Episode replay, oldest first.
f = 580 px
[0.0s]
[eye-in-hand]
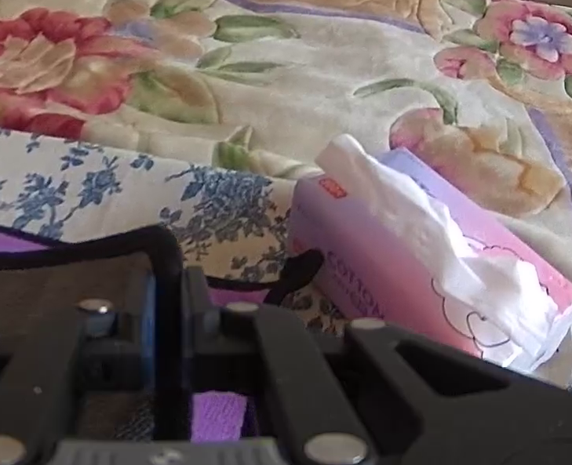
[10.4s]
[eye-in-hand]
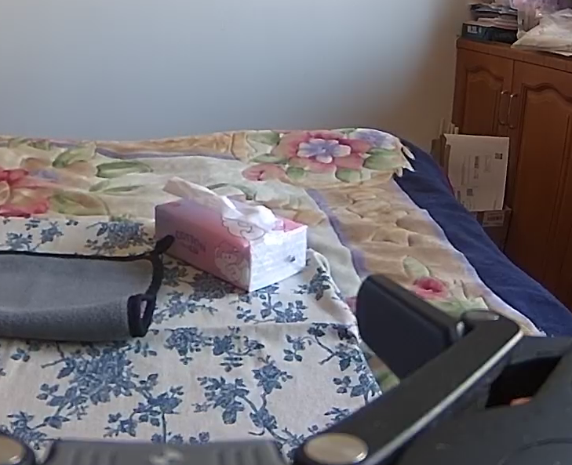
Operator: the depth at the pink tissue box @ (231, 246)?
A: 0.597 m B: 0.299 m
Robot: A
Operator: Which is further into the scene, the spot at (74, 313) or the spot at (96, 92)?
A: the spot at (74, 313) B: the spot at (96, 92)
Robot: B
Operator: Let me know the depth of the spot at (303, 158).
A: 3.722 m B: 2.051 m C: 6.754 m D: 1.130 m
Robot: D
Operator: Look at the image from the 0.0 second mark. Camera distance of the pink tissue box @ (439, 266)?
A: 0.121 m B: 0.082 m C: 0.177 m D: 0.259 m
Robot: D
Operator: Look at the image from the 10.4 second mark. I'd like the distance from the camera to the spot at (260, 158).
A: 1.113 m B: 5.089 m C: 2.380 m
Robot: A
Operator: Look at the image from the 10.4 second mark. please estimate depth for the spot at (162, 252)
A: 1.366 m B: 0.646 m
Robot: B
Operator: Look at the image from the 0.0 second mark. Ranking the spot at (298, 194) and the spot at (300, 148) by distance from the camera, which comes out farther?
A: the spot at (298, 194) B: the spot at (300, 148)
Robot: B
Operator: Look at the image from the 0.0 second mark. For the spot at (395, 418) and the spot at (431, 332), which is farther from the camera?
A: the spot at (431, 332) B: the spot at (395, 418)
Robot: A
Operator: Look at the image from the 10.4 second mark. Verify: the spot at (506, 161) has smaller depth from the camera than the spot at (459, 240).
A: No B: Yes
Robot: A
